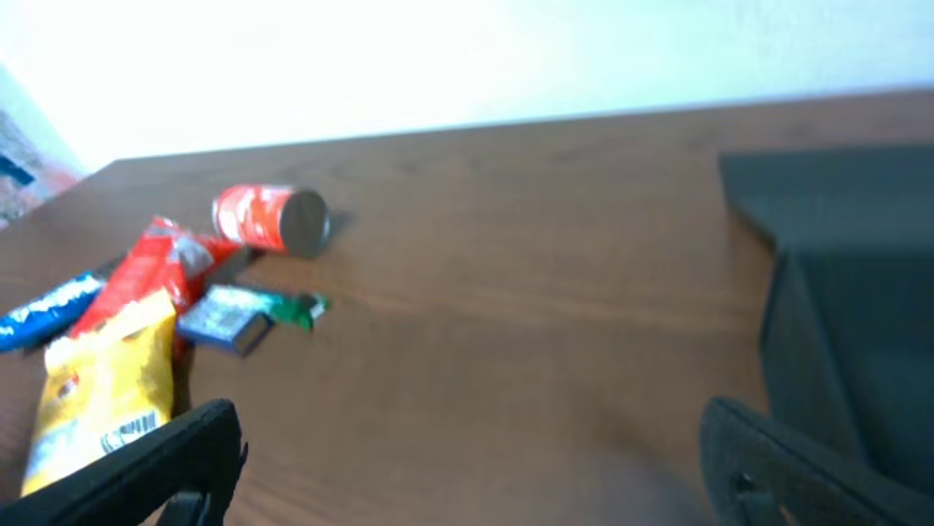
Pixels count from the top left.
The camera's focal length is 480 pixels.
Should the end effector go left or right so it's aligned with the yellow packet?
left

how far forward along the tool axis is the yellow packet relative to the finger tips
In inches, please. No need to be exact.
8 inches

